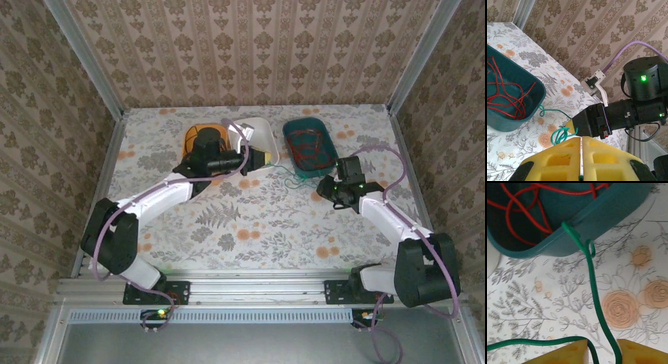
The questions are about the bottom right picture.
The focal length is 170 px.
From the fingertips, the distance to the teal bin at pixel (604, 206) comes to 89 mm.
